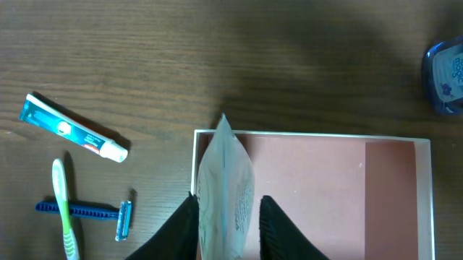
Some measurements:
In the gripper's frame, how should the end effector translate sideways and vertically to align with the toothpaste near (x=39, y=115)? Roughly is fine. left by 23 centimetres and down by 3 centimetres
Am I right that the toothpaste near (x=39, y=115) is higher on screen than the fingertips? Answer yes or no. yes
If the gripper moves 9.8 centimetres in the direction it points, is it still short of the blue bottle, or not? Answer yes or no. yes
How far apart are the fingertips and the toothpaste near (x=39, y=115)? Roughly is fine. 29 centimetres
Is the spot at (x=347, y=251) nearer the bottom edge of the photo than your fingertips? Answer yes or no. yes
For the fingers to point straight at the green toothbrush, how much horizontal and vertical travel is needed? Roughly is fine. left by 18 centimetres and down by 16 centimetres
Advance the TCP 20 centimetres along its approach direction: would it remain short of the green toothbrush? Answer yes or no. no
